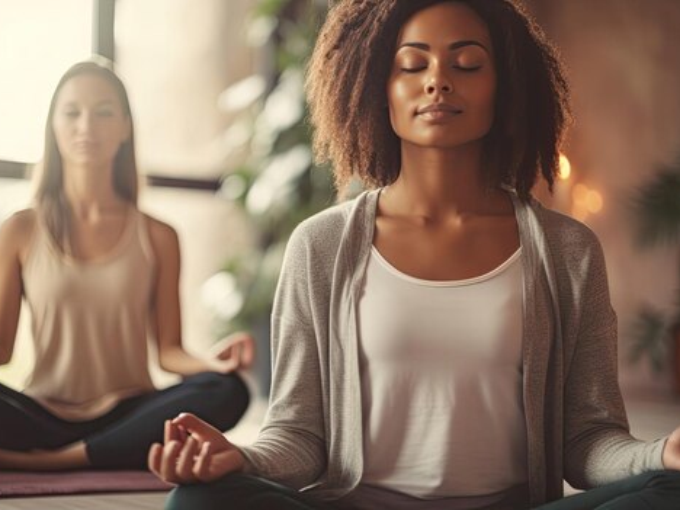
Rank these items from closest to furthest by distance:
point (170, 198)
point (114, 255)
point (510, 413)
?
1. point (510, 413)
2. point (114, 255)
3. point (170, 198)

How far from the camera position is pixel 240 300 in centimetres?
523

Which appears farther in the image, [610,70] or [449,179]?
[610,70]

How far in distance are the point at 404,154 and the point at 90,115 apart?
1284mm

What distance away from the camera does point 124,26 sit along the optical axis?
5.53 m

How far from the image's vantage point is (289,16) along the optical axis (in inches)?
230

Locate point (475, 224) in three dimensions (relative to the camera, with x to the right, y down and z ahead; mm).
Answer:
(188, -42, 1629)

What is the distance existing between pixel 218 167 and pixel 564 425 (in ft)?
14.4

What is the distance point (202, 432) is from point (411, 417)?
31 cm

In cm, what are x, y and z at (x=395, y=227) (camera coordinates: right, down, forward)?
(8, -4, 164)

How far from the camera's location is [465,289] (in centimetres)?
154

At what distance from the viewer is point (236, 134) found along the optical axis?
18.1ft

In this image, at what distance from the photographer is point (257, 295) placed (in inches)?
203

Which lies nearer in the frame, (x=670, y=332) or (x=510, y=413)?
(x=510, y=413)

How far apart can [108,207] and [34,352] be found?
0.39 metres

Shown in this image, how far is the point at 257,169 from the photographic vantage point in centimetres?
535

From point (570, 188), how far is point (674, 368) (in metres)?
1.19

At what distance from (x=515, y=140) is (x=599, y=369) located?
1.10 ft

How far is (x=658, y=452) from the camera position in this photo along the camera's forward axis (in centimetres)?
143

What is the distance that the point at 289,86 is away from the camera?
5.32 meters

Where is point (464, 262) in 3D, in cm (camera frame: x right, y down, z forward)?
(17, 1, 159)

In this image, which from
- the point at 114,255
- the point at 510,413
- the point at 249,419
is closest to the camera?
the point at 510,413

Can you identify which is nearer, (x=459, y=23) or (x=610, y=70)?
(x=459, y=23)
